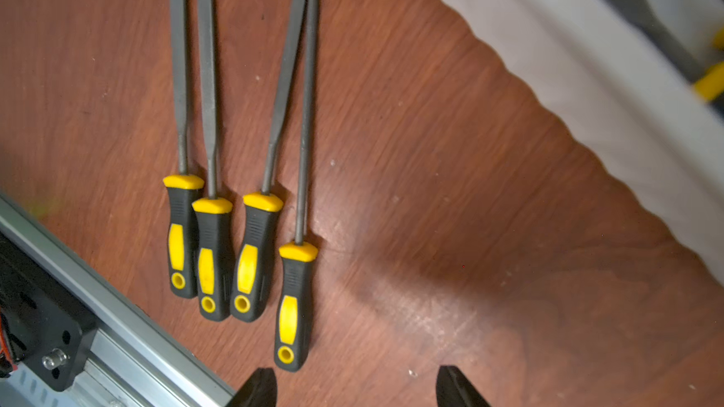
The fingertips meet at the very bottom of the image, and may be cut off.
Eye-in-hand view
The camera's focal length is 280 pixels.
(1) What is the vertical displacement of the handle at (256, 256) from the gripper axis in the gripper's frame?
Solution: 0.7 inches up
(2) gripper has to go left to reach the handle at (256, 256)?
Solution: Yes
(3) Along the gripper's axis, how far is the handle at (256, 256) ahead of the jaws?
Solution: Around 1.9 inches
